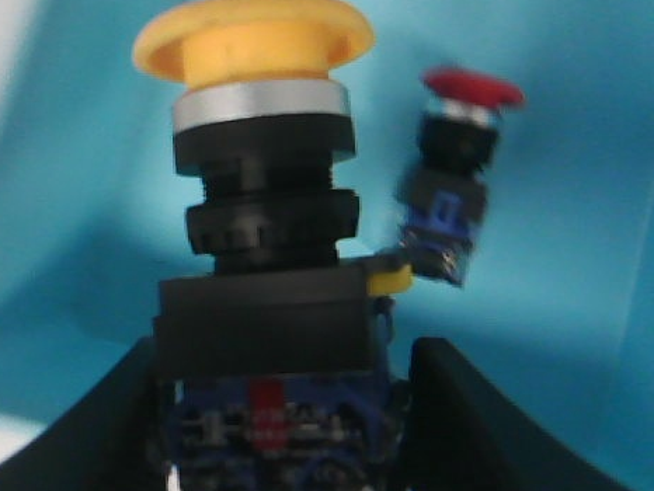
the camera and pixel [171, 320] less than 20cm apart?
Yes
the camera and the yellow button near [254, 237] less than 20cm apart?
Yes
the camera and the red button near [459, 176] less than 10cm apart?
No
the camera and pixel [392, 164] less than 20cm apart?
No
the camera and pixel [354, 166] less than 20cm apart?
No
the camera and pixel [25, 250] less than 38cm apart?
Yes
